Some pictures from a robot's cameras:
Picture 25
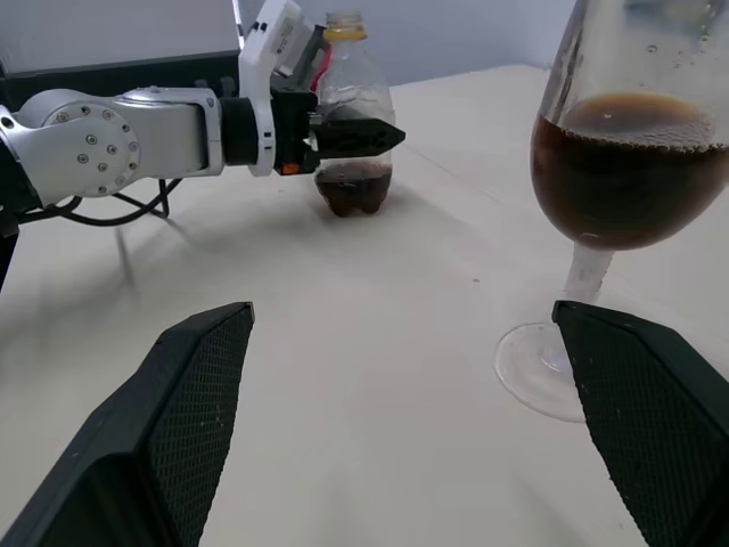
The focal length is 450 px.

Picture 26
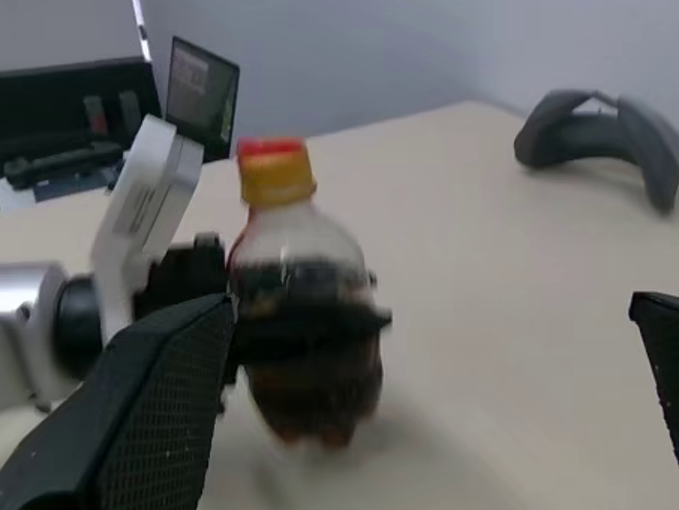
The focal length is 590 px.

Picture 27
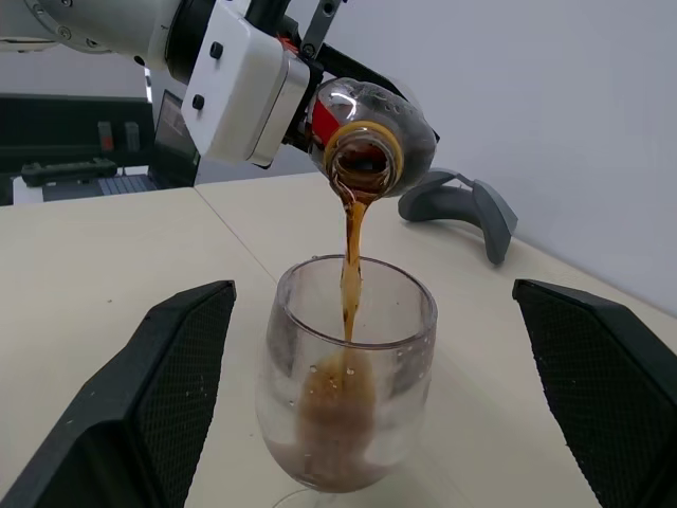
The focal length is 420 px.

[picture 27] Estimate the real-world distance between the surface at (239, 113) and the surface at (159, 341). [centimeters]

approx. 9.2 cm

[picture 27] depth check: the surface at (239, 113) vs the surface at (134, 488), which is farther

the surface at (239, 113)

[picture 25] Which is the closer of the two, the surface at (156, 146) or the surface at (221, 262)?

the surface at (156, 146)

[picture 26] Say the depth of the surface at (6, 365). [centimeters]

approx. 23.5 cm

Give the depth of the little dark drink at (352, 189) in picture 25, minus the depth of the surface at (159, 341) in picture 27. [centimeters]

28.7 cm

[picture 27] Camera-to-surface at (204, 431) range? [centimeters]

approx. 7.8 cm

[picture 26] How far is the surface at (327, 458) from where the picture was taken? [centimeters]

approx. 30.7 cm

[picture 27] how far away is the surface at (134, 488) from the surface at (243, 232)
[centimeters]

approx. 49.2 cm

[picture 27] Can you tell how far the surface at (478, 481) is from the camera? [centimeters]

approx. 27.2 cm

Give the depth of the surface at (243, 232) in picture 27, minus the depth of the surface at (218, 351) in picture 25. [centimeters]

45.8 cm

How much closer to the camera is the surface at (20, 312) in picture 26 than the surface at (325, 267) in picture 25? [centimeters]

7.9 cm

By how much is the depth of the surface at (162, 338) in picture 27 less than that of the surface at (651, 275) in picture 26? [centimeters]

37.2 cm

